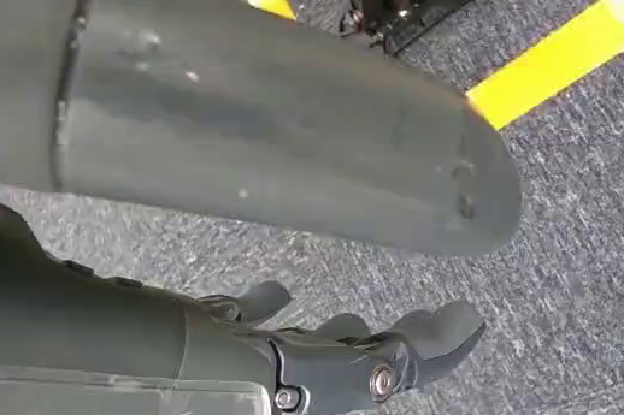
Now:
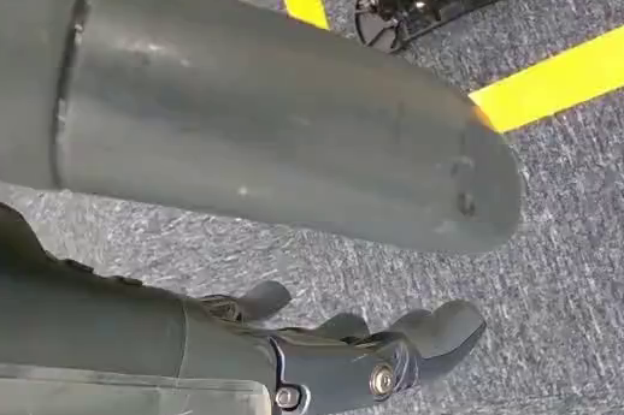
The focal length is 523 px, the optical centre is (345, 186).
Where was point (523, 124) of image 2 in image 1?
[527, 111]
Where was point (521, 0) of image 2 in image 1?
out of view
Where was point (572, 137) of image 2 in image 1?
[580, 113]
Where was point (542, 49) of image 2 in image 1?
[531, 34]
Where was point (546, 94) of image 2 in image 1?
[544, 76]
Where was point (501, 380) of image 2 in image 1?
[559, 378]
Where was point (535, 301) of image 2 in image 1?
[577, 286]
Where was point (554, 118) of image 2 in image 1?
[558, 98]
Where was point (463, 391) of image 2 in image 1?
[521, 398]
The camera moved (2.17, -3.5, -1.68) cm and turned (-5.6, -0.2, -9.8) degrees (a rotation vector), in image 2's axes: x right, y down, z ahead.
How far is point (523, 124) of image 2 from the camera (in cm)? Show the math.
Same point in image 1: (527, 111)
Lens distortion: small
Corrected for the turn = (527, 111) rotated by (5.6, 0.2, 9.8) degrees = (547, 91)
Parallax in y = 91 - 124 = -33 px
Pixels from centre = 91 - 186 = -95 px
Depth = (focal length · move down - pixels from centre · move ahead) / parallax = (523 · (-3.5) - (-95) · (-1.68)) / (-33) = (-1830.5 - 159.6) / (-33) = -1990.1 / (-33) = 60.3 cm
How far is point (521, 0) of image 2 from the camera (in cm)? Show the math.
Same point in image 1: out of view, so can't triangulate
Estimated depth ≈ 58.9 cm
